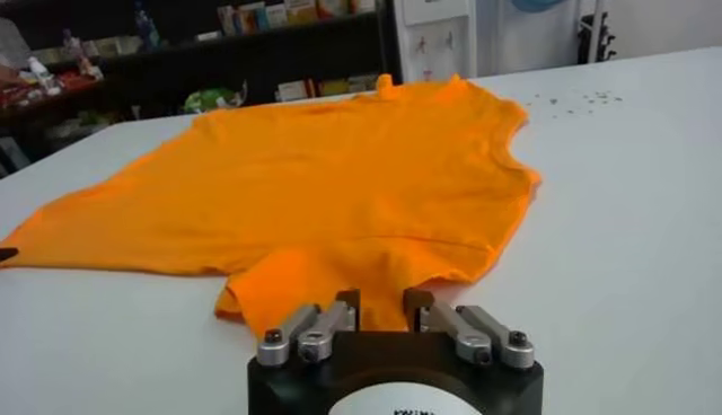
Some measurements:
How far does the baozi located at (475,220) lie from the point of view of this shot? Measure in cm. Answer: I can't tell, because I don't see any baozi.
What's the distance to the shirt located at (339,180) from the camera position? Measure in cm. Answer: 40.3 cm, roughly.
What's the distance between point (580,223) and point (58,116)? Measure in cm. Answer: About 301.6 cm apart.
